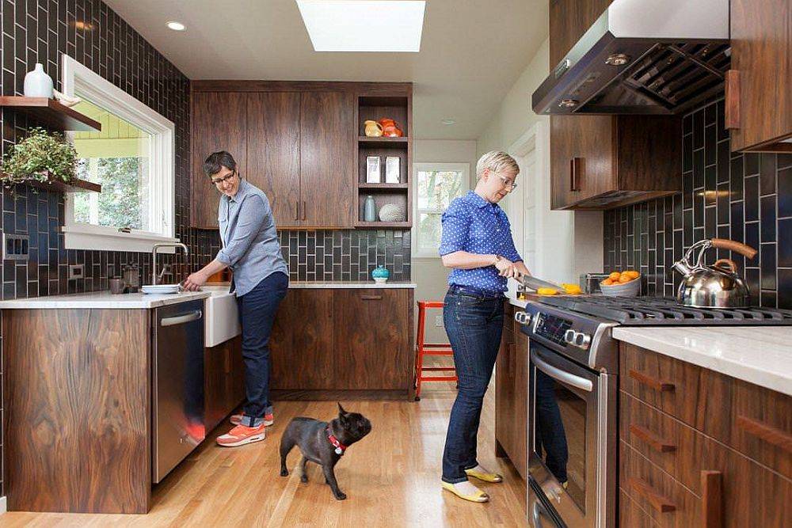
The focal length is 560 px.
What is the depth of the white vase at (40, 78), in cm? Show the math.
Edges: (38, 62), (38, 98)
Real size ≈ 14.6 cm
Size in pixels = 98 − 62 = 36 px
Depth = focal length × real size / size in pixels = 560 × 14.6 / 36 = 227.1 cm
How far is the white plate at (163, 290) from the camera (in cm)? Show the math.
Edges: (140, 289), (181, 289)
Real size ≈ 19.4 cm
Size in pixels = 181 − 140 = 41 px
Depth = focal length × real size / size in pixels = 560 × 19.4 / 41 = 265.0 cm
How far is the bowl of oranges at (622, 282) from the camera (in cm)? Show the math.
Edges: (599, 284), (640, 284)
Real size ≈ 17.5 cm
Size in pixels = 640 − 599 = 41 px
Depth = focal length × real size / size in pixels = 560 × 17.5 / 41 = 239.0 cm
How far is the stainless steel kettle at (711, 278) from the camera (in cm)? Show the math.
Edges: (681, 258), (754, 258)
Real size ≈ 21.9 cm
Size in pixels = 754 − 681 = 73 px
Depth = focal length × real size / size in pixels = 560 × 21.9 / 73 = 168.0 cm
